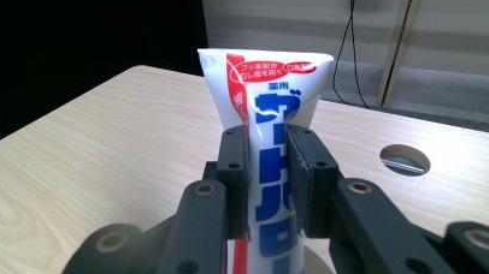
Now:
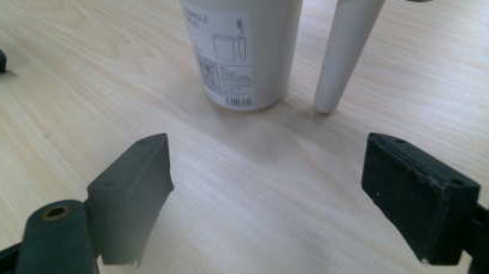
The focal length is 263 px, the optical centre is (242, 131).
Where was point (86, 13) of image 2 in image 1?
[61, 240]
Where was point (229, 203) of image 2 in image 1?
out of view
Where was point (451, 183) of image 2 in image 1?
on the gripper
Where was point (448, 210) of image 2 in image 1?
on the gripper
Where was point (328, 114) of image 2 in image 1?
out of view
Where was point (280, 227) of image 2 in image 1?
out of view
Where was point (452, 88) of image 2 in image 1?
out of view
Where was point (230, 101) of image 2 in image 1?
out of view
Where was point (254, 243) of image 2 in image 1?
out of view
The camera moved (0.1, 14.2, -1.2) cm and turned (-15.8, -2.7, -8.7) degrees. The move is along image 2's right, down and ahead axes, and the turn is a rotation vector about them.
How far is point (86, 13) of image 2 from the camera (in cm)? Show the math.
Same point in image 1: (61, 240)
Lens distortion: small
Corrected for the turn = (61, 240) rotated by (15.8, 2.7, 8.7) degrees = (80, 136)
Shift in y = 136 - 13 = 123 px
Pixels from centre = 136 - 131 = 5 px
Depth = (focal length × move down - pixels from centre × move ahead) / shift = (263 × 14.2 - 5 × (-1.2)) / 123 = (3734.6 - (-6)) / 123 = 3740.6 / 123 = 30.4 cm
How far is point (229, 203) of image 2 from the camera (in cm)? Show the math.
Same point in image 1: out of view, so can't triangulate
Depth by eye ≈ 16.3 cm
